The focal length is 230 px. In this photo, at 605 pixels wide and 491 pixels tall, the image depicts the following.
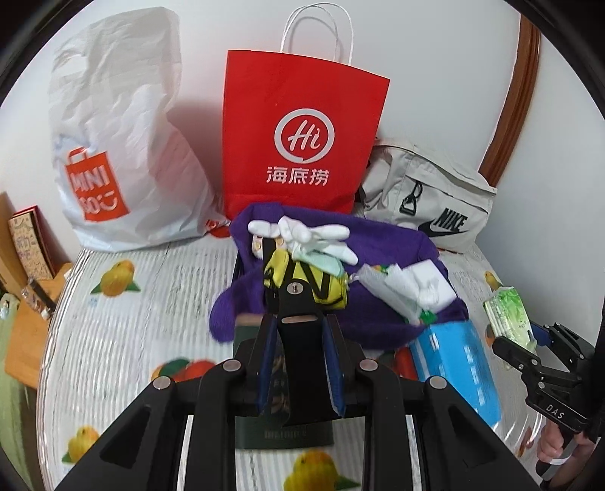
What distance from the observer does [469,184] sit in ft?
1.19

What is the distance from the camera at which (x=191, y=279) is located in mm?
285

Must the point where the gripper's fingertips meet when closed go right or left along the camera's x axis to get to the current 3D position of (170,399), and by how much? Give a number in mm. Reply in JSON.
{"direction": "left", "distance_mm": 41}

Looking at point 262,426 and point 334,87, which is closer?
point 262,426

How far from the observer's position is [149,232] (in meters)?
0.27

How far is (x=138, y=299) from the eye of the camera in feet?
0.81

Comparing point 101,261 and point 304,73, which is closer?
point 304,73

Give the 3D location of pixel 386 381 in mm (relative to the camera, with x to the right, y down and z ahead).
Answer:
(29, 39, 65)

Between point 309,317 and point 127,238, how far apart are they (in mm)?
287

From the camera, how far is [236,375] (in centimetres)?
7.0

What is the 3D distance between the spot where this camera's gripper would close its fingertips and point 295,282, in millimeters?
27

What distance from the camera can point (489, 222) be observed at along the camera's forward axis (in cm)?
55.0

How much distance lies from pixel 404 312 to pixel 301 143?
267 millimetres

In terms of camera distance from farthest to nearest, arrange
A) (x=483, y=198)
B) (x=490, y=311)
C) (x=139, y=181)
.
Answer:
(x=483, y=198) > (x=139, y=181) > (x=490, y=311)

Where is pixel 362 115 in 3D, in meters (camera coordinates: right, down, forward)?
(0.092, -0.211, 0.276)

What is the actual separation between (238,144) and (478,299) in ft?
1.67

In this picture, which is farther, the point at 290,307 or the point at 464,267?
the point at 464,267

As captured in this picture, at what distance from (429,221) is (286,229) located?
272 millimetres

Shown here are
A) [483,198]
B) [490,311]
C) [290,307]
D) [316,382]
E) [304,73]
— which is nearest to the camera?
[316,382]

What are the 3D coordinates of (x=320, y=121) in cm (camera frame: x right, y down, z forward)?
(3.0, -19.3, 27.4)

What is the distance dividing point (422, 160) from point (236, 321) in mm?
376

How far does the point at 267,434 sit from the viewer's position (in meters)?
0.14

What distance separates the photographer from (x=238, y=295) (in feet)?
0.80

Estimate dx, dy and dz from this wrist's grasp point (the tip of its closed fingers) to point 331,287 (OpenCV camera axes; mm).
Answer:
(40, -4, 150)

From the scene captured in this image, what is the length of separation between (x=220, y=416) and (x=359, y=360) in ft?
0.17

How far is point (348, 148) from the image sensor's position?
0.31m

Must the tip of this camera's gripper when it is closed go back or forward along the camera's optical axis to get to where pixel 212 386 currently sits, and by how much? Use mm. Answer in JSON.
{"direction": "back", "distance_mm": 68}
